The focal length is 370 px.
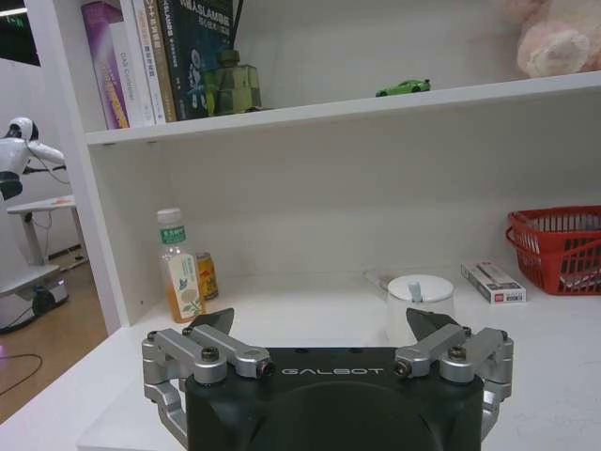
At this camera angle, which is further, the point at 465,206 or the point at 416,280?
the point at 465,206

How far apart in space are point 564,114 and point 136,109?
77.9cm

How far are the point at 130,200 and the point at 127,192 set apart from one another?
0.019 metres

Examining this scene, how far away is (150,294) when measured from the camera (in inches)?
29.27

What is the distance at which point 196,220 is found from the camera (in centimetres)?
85.8

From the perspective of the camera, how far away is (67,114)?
82.6 centimetres

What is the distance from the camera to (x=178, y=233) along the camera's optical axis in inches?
25.41

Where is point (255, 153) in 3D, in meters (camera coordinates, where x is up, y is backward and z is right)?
(0.166, -0.794, -0.098)

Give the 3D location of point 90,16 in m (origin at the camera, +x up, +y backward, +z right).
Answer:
(0.350, -0.597, -0.344)

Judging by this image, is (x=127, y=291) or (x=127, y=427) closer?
(x=127, y=427)

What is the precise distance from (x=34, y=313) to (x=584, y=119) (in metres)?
3.205

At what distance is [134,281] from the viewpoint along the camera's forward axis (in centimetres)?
69.4

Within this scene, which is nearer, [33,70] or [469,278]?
[469,278]

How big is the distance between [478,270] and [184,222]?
63.9cm

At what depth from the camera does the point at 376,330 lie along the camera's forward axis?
1.892 feet

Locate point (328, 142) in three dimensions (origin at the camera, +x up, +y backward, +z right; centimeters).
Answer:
(18.3, -76.6, 5.5)

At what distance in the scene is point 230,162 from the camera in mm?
808

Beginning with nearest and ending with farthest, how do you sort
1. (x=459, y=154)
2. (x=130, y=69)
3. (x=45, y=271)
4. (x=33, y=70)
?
(x=130, y=69) → (x=459, y=154) → (x=45, y=271) → (x=33, y=70)

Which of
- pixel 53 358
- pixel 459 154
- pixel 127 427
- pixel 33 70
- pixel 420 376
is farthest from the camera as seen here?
pixel 33 70

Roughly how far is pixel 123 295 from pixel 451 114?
70.4 centimetres

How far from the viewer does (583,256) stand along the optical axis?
1.914 feet

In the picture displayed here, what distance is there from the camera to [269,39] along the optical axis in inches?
28.91

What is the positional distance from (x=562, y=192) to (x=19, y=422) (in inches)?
37.64
